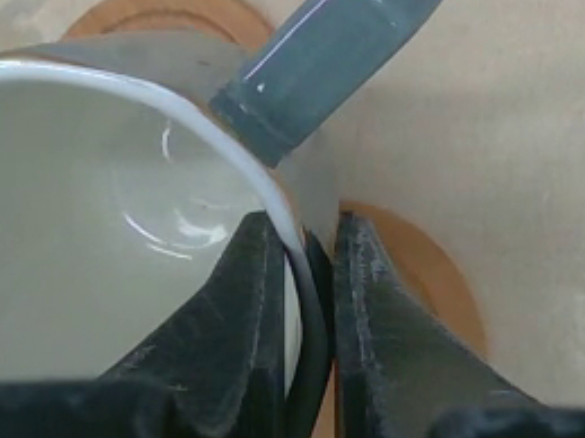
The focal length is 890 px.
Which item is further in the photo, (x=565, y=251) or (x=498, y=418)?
(x=565, y=251)

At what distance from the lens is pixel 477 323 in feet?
0.829

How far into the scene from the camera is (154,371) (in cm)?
8.5

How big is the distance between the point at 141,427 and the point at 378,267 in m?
0.082

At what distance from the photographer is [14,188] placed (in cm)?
16.2

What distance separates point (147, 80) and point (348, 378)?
0.057 metres

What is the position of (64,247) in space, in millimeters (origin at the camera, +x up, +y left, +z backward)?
(-5, 45, -177)

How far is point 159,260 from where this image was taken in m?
0.187

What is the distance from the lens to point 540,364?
25.3 cm

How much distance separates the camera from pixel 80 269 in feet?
0.589

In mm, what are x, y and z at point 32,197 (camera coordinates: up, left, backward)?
(4, 48, -168)

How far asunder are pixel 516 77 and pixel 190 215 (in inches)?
4.90

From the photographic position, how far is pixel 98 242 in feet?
0.597

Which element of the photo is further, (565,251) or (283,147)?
(565,251)

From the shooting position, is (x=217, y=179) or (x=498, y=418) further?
(x=217, y=179)

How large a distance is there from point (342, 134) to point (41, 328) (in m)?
0.127

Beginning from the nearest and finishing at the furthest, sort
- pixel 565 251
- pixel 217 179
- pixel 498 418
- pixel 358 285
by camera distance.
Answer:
pixel 498 418 < pixel 358 285 < pixel 217 179 < pixel 565 251

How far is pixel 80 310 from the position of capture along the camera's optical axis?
0.587ft

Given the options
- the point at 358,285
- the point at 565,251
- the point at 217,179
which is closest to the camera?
the point at 358,285

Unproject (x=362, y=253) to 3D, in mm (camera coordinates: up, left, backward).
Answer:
(-5, -10, -122)

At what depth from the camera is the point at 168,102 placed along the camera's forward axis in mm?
119

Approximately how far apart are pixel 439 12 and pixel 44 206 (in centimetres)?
14.7
